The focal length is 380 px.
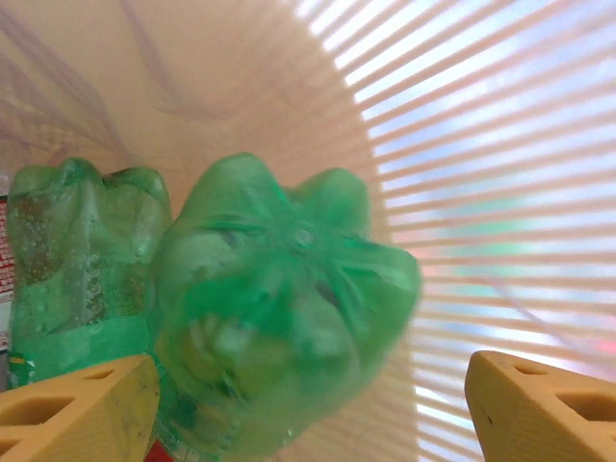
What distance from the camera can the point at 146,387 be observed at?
89 millimetres

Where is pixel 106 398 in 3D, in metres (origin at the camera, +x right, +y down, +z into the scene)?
(-0.038, 0.032, 0.072)

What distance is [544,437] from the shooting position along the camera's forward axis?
6.5 cm

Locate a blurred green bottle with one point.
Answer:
(290, 308)

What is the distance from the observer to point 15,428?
2.40 inches

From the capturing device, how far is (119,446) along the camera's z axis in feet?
0.253

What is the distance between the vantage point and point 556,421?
0.061 metres

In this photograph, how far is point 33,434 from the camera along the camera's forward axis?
5.9 centimetres

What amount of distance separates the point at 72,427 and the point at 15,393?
0.019m

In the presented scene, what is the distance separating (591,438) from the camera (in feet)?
0.183

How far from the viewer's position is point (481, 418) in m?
0.088

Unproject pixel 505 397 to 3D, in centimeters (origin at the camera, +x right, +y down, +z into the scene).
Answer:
(4.1, 3.4, 7.6)
